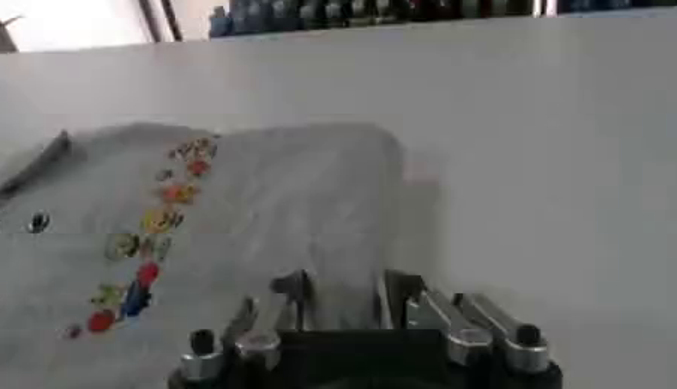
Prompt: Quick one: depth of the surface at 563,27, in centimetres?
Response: Somewhere near 46 cm.

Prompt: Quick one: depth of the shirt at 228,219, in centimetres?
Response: Somewhere near 27 cm.

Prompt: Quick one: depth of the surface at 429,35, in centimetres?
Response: Somewhere near 49 cm.

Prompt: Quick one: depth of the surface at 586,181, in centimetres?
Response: Somewhere near 28 cm.

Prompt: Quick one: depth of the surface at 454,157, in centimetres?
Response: Somewhere near 32 cm.

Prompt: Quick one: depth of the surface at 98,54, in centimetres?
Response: Somewhere near 63 cm.

